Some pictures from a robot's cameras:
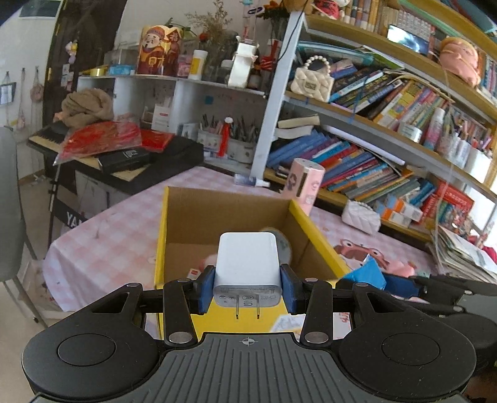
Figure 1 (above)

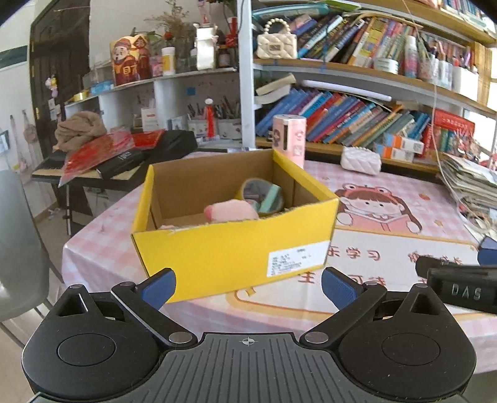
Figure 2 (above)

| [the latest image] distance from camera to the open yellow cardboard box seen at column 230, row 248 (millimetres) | 248 |
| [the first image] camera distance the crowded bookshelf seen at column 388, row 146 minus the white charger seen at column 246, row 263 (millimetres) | 573 |
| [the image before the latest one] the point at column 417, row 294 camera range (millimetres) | 147 |
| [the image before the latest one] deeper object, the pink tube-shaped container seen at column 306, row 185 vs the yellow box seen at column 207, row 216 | pink tube-shaped container |
